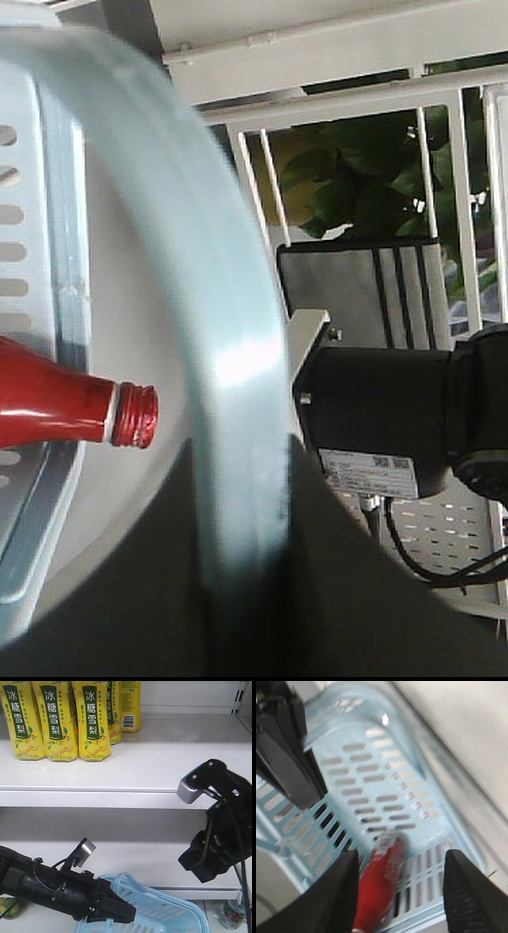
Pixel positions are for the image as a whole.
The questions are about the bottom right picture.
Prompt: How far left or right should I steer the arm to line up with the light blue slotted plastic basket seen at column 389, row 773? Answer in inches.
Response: 0.5 in to the left, approximately.

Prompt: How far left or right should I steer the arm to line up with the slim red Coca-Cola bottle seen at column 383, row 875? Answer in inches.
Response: 0.8 in to the left, approximately.

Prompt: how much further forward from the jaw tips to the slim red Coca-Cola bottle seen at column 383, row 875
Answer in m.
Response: About 0.233 m, forward only.

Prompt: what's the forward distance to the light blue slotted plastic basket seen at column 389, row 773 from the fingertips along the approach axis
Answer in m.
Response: Approx. 0.329 m.

